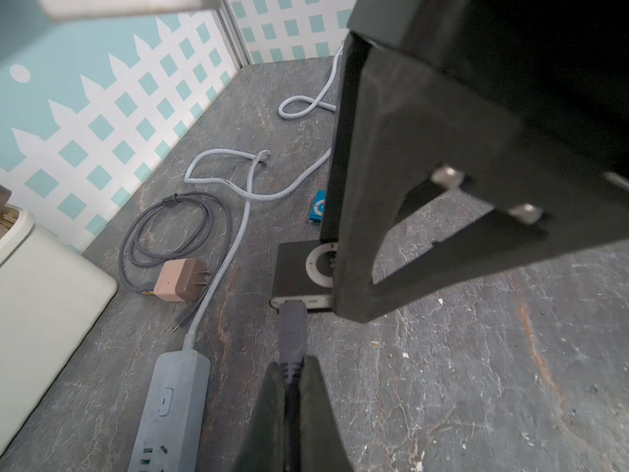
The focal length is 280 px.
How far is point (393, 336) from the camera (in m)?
0.234
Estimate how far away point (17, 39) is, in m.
0.372
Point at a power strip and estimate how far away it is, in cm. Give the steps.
Position in the image: (167, 438)
Edge pixels: (143, 410), (201, 424)
Size in pixels = sqrt((201 - 143)^2 + (424 - 410)^2) = 60 px
Physical size: about 4.9 cm
Distance = focal length * physical size / size in pixels = 280 * 4.9 / 60 = 22.9 cm
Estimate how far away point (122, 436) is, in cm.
25.6
